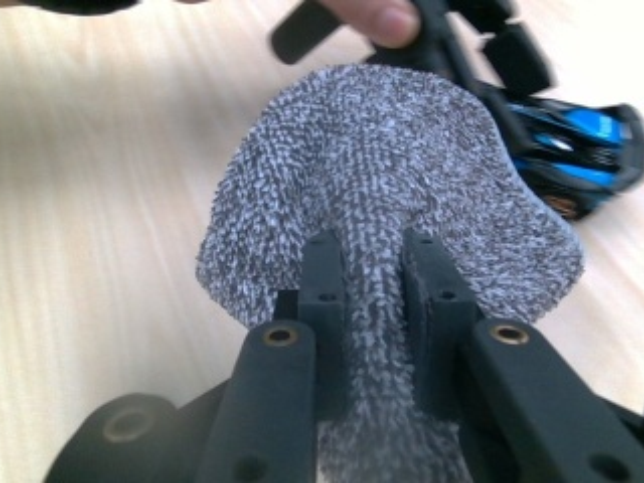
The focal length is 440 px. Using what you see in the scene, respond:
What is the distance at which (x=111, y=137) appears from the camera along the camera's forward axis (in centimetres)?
26.8

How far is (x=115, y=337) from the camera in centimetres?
20.3

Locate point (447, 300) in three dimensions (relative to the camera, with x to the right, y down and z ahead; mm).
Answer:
(22, 10, 75)

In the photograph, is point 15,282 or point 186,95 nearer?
point 15,282

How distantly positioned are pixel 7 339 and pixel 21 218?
0.070 m

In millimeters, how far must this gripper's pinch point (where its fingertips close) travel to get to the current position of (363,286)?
19

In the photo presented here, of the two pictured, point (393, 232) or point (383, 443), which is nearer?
point (383, 443)

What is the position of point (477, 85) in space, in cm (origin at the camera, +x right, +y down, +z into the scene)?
(6.8, -6.8, 18.8)

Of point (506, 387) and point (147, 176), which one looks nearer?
point (506, 387)

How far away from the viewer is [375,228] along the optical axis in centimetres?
11.2

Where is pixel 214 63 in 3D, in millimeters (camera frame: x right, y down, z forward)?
(-74, -123, 303)

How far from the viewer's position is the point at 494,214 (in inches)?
5.62

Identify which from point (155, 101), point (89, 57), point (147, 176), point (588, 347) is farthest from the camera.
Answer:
point (89, 57)

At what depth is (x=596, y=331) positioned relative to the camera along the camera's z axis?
7.86 inches

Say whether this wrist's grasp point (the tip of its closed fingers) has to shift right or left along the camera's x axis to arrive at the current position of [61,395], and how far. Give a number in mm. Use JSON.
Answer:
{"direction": "left", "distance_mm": 124}

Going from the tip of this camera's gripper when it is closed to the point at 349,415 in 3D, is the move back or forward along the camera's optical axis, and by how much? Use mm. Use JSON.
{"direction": "back", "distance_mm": 31}

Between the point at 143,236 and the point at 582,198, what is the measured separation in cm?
22.4

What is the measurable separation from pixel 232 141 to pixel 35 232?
0.384ft

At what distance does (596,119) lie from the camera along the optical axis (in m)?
0.230

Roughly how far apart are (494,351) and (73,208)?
242mm

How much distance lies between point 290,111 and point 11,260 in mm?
170

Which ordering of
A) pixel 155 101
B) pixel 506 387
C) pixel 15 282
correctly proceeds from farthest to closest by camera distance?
pixel 155 101 → pixel 15 282 → pixel 506 387

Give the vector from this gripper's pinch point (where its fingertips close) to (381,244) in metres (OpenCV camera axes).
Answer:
(0.003, -0.006, -0.008)

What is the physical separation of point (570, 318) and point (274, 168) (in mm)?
156

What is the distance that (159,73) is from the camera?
298 mm

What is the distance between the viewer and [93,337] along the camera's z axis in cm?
20.3

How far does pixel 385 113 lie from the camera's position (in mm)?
165
